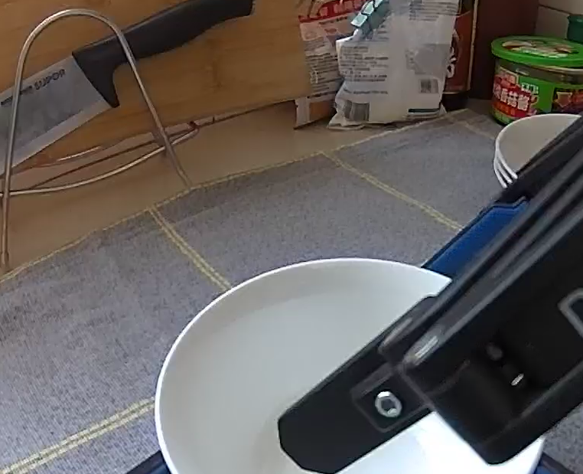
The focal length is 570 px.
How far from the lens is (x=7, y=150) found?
0.338 meters

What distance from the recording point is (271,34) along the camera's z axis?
1.363ft

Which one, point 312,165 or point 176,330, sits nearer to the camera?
point 176,330

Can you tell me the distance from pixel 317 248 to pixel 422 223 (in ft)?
0.242

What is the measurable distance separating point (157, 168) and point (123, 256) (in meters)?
0.123

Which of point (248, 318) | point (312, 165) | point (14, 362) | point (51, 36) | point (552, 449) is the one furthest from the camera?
point (312, 165)

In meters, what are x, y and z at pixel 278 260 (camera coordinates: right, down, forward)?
(-0.007, 0.014, 0.335)

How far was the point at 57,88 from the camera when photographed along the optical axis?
34.4 centimetres

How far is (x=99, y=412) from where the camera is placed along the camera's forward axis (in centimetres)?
24.2

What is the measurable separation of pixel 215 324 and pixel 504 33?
49.7cm

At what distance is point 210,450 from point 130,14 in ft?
1.050

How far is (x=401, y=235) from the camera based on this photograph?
35.3 cm

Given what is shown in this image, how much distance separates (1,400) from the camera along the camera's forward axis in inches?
9.81

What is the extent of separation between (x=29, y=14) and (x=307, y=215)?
23.8 cm

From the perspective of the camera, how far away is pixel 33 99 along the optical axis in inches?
13.35

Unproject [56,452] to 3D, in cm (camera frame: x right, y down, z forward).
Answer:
(-10.6, 9.0, 22.3)

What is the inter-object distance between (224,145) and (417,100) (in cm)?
17.3

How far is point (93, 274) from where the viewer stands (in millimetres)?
332

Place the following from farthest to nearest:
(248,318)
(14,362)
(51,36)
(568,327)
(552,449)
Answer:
(51,36) → (14,362) → (552,449) → (248,318) → (568,327)

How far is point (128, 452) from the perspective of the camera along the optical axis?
0.222 metres

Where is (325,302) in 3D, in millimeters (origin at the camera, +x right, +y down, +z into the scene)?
(12, 22, 193)

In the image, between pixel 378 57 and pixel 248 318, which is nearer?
pixel 248 318

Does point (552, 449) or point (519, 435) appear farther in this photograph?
point (552, 449)
